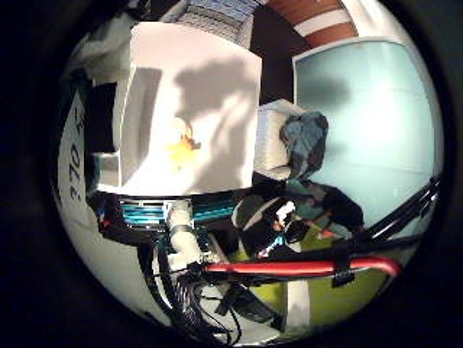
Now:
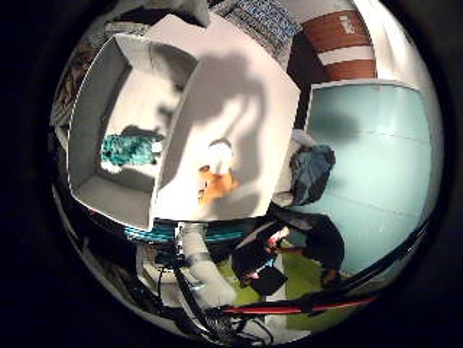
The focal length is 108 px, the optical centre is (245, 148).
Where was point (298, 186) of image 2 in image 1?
[294, 157]
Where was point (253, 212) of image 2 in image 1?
[234, 182]
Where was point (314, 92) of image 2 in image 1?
[297, 63]
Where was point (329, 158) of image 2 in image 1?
[320, 123]
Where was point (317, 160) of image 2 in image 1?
[309, 127]
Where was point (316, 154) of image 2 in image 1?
[306, 122]
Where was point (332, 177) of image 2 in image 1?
[330, 143]
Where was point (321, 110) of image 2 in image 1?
[308, 79]
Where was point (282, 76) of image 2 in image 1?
[236, 48]
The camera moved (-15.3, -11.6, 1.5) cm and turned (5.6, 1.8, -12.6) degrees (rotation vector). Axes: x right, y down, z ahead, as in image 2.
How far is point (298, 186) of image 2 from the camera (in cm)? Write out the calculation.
In image 1: (294, 157)
Lens distortion: too large to triangulate
Depth ≈ 118.6 cm
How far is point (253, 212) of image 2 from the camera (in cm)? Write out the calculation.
In image 1: (234, 182)
Lens distortion: too large to triangulate
Depth ≈ 50.5 cm
